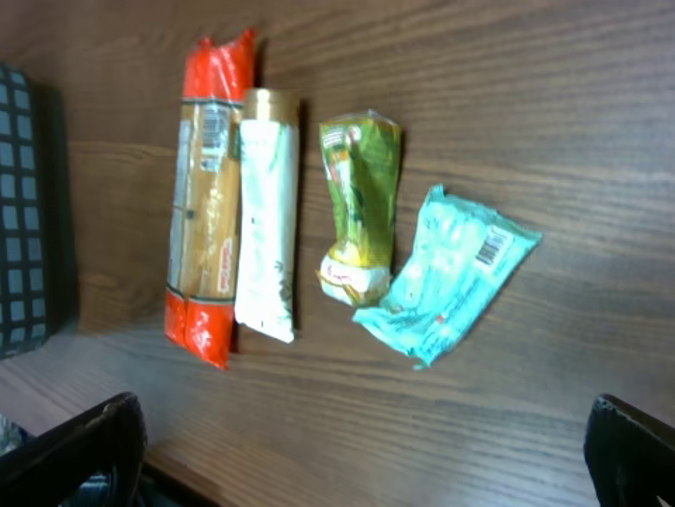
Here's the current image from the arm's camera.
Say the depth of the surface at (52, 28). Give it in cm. 62 cm
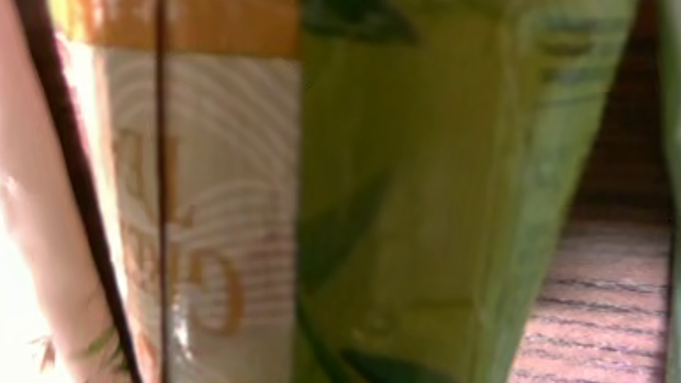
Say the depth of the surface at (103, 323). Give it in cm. 12 cm
